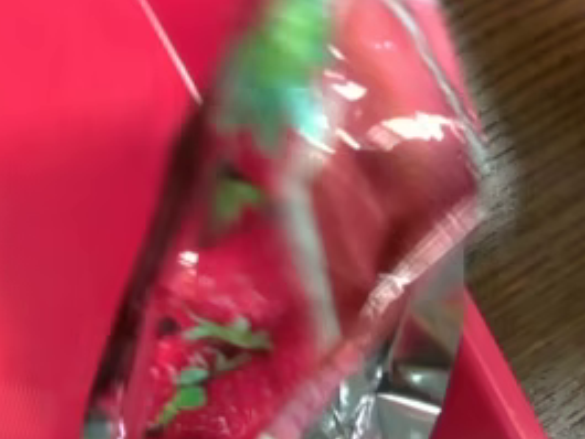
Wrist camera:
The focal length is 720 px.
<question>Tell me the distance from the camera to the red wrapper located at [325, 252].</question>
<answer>81 mm</answer>
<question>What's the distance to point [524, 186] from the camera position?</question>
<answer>131 mm</answer>
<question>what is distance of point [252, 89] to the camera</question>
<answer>84 mm</answer>
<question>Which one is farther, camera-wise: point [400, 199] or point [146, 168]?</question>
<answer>Point [146, 168]</answer>
